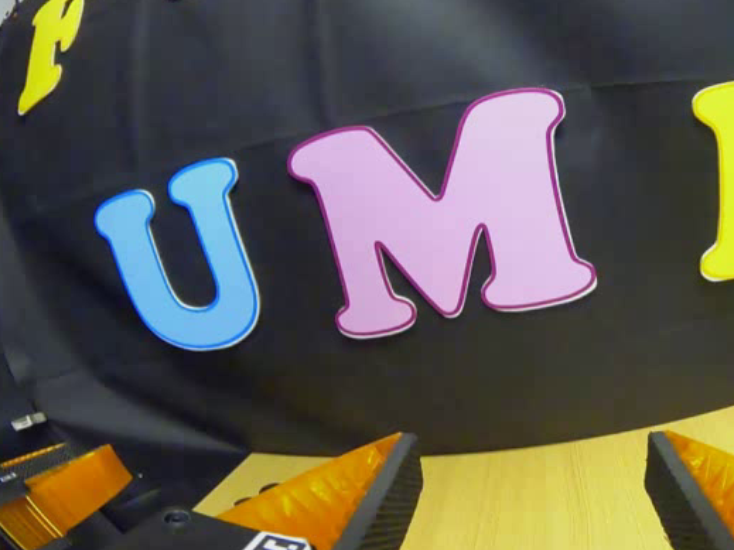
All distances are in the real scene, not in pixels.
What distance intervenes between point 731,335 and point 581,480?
0.382 meters

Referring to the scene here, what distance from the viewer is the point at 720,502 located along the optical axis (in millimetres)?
72

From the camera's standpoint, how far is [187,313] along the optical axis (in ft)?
2.410

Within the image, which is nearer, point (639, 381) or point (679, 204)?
point (679, 204)

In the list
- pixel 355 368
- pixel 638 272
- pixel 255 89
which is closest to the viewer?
pixel 638 272

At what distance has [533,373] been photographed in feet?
1.960

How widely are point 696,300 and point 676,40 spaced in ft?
1.319

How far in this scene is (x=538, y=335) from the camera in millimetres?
575

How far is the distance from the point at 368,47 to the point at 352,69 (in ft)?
0.126

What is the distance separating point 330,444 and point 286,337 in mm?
238

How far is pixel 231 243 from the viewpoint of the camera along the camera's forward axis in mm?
669

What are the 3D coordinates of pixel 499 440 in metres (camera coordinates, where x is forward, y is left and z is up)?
(0.658, -0.191, -0.302)

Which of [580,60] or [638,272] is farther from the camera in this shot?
[638,272]

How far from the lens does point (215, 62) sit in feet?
1.897

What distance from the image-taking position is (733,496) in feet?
0.236

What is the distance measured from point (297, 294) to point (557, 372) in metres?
0.393

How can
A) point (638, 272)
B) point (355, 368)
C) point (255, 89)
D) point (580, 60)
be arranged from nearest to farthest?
1. point (580, 60)
2. point (638, 272)
3. point (255, 89)
4. point (355, 368)

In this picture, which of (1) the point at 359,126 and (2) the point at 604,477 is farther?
(2) the point at 604,477

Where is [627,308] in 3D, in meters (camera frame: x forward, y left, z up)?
(0.526, -0.337, -0.057)

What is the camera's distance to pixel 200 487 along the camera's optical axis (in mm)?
878

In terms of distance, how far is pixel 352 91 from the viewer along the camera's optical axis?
1.760ft

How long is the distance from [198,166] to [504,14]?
1.603 feet

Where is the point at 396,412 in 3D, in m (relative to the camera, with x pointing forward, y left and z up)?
(0.686, -0.035, -0.242)
